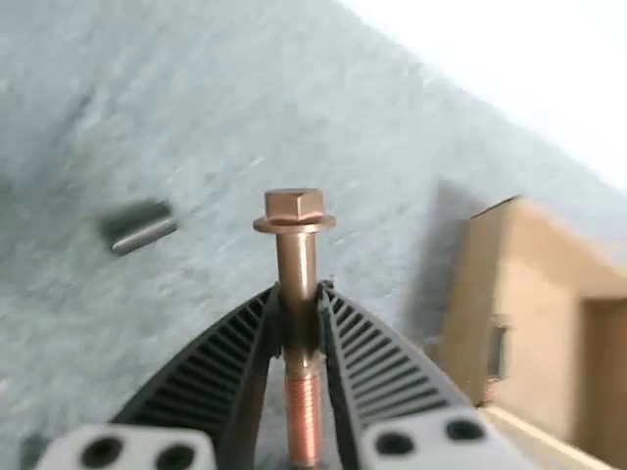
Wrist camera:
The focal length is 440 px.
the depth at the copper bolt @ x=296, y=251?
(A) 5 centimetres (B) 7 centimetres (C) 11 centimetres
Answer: C
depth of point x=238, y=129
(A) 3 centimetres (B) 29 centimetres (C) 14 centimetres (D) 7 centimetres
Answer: B
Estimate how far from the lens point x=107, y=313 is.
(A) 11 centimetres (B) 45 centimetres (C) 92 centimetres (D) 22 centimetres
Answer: D
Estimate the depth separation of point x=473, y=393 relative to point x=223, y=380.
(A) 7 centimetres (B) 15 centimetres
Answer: B
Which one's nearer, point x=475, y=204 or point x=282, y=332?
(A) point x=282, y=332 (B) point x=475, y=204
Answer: A
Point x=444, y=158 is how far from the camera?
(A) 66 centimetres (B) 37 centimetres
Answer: B
